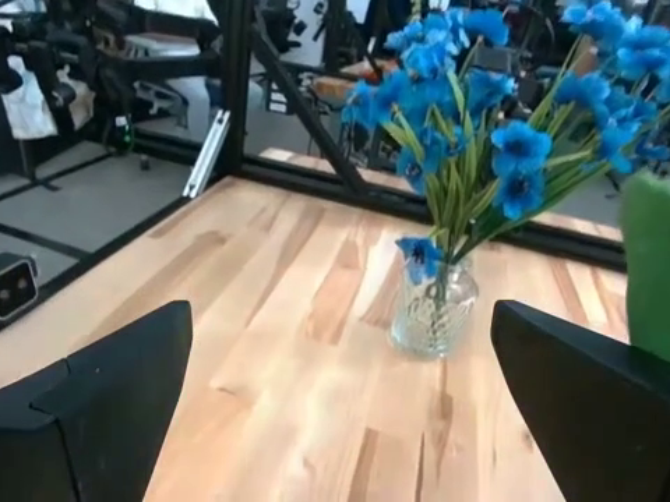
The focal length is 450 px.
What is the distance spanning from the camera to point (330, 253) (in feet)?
1.933

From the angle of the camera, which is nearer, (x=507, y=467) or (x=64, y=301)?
(x=507, y=467)

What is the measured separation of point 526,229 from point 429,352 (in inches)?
14.89

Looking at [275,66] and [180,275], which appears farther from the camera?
[275,66]

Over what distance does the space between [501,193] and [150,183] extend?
2.764 meters

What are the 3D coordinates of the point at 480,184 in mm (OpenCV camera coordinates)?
(105, -48, 333)

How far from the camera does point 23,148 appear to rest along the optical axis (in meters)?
2.507

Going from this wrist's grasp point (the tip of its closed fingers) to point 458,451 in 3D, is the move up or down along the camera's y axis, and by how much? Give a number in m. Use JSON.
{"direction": "down", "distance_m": 0.136}

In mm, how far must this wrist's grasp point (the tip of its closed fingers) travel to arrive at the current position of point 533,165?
210

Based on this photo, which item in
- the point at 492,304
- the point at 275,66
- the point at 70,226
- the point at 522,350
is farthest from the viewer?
the point at 70,226

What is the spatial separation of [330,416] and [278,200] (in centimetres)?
41.2

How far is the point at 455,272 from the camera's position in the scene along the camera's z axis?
0.407 meters

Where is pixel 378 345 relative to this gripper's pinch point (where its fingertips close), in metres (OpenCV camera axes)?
(0.037, 0.074, 0.338)

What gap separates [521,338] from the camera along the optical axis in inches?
3.84

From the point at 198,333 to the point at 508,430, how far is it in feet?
0.922

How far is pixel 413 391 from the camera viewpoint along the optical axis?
0.401 meters

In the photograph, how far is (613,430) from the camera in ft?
0.243

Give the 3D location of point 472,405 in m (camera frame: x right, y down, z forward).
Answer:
(0.118, 0.133, 0.398)

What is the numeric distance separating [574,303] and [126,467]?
0.599 meters

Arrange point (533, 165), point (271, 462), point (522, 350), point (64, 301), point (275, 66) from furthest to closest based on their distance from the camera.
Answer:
point (275, 66), point (64, 301), point (271, 462), point (533, 165), point (522, 350)

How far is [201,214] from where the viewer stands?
0.626 meters

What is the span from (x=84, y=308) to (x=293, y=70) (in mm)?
1646

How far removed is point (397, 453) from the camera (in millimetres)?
343

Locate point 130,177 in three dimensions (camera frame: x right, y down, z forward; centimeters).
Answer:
(-127.3, -45.5, 274.8)

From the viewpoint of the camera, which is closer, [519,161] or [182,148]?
[519,161]

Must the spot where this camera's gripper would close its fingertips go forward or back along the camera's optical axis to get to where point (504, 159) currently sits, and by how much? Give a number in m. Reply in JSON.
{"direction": "forward", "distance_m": 0.169}

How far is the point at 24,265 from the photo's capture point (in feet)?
1.259
